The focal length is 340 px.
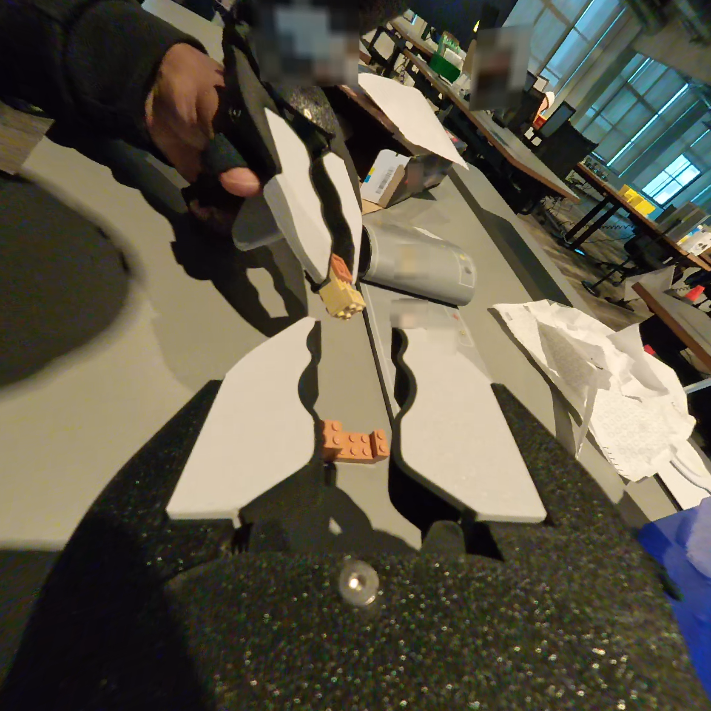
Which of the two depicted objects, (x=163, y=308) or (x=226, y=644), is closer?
(x=226, y=644)

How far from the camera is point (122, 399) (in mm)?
170

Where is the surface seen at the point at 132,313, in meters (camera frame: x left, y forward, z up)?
(0.129, 0.199, 0.024)

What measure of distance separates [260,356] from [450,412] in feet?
0.187

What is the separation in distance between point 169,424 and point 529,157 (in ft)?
10.209

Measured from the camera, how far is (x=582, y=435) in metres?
0.312

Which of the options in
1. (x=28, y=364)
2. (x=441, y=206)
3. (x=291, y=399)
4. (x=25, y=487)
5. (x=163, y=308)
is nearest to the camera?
(x=291, y=399)

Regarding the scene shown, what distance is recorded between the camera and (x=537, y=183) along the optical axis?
8.275ft

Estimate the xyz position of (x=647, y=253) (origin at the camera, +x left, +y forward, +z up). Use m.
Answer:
(-3.273, 3.782, 1.137)

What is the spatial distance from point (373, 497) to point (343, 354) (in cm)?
10.3

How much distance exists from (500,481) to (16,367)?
204 mm

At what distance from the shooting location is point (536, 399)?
349 mm

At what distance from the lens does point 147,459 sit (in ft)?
0.237

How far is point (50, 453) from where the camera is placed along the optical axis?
0.145 metres

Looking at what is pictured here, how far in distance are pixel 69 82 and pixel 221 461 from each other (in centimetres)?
29.9

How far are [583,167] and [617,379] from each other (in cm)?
495.8

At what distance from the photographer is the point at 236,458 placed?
73 mm

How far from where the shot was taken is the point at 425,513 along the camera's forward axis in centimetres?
7.2

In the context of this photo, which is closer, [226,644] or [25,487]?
[226,644]

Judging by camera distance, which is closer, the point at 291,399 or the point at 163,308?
the point at 291,399

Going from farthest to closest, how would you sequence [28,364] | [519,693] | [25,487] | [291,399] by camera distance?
1. [28,364]
2. [25,487]
3. [291,399]
4. [519,693]

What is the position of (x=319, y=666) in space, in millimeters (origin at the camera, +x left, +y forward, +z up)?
(4, 43, -38)

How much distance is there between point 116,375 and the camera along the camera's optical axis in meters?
0.175
